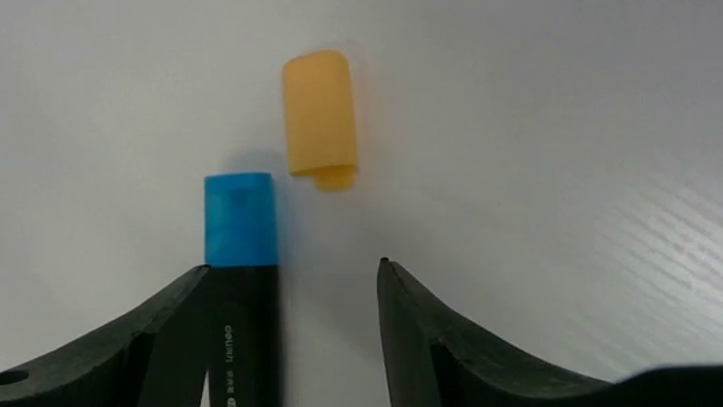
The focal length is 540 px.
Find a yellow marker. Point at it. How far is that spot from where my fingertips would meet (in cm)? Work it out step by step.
Where the fingertips would meet: at (295, 274), depth: about 14.9 cm
Yellow marker: at (316, 79), depth: about 17.2 cm
Forward = object depth - fingertip depth = 17.2 - 14.9 = 2.3 cm
Right of the fingertips: about 0.6 cm
Down from the fingertips: about -5.9 cm
Distance = sqrt(forward^2 + right^2 + down^2) = sqrt(2.3^2 + 0.6^2 + (-5.9)^2) = 6.4 cm
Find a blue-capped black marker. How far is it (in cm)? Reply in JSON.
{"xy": [240, 200], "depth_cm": 18.1}
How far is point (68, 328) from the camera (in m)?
0.23
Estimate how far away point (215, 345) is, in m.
0.18
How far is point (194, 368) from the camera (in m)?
0.12
